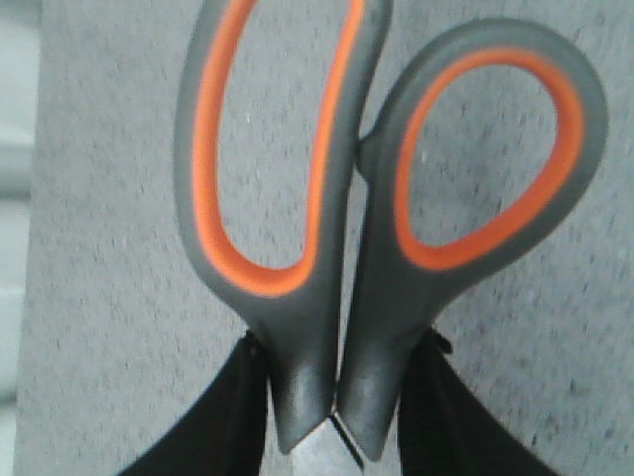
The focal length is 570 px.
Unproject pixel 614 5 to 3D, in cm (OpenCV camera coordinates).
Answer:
(14.0, -10.9, 26.3)

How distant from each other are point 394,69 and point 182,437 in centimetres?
27.0

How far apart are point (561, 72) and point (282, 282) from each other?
0.221 feet

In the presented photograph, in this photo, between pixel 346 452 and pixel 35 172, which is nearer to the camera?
pixel 346 452

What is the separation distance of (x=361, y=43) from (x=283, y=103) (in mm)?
251

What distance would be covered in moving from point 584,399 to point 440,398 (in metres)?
0.216

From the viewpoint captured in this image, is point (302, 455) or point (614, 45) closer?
point (302, 455)

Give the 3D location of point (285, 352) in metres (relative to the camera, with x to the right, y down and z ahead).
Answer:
(-0.006, 0.022, 0.112)

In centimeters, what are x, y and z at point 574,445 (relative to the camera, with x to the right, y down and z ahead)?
(12.2, 9.8, 27.3)

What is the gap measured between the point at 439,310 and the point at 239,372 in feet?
0.133

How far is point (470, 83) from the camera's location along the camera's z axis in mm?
295

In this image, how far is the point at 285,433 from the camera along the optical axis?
11.7cm

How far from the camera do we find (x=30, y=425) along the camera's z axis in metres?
0.453

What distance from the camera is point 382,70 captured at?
0.317 meters

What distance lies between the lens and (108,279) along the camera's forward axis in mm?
416

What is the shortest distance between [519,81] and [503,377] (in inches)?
5.86

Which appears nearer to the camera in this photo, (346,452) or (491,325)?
(346,452)

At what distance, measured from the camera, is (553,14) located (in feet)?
0.902

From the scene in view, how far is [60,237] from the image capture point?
1.436 feet

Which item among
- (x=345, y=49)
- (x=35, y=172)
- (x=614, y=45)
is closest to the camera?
(x=345, y=49)

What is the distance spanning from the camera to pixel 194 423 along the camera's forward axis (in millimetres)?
83

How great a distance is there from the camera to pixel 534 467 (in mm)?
74

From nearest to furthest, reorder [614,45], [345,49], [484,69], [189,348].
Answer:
[345,49] < [614,45] < [484,69] < [189,348]
